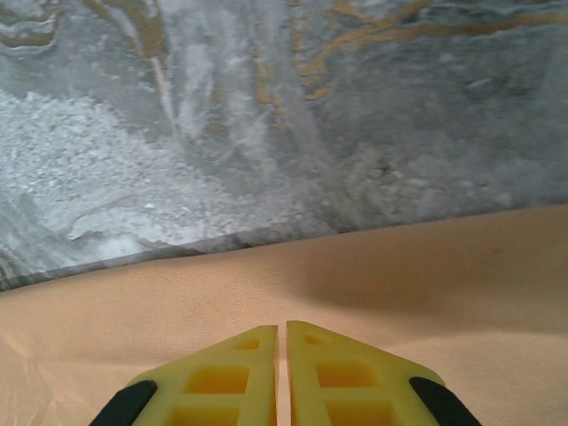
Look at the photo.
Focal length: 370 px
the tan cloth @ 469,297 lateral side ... Right
